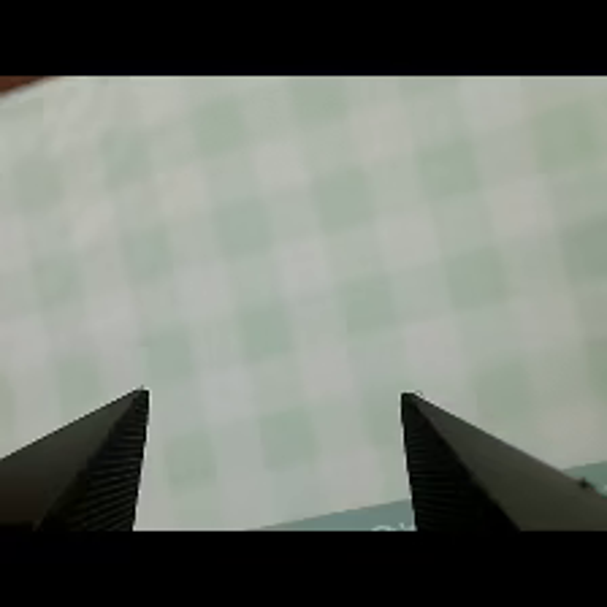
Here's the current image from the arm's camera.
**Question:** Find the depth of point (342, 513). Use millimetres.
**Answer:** About 459 mm

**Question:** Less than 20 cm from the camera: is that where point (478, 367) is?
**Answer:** No

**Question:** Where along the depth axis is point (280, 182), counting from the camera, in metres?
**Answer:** About 0.468 m

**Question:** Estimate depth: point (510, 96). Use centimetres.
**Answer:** About 43.7 cm

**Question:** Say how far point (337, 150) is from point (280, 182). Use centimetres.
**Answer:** About 4.6 cm

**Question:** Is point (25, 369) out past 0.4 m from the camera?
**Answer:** Yes

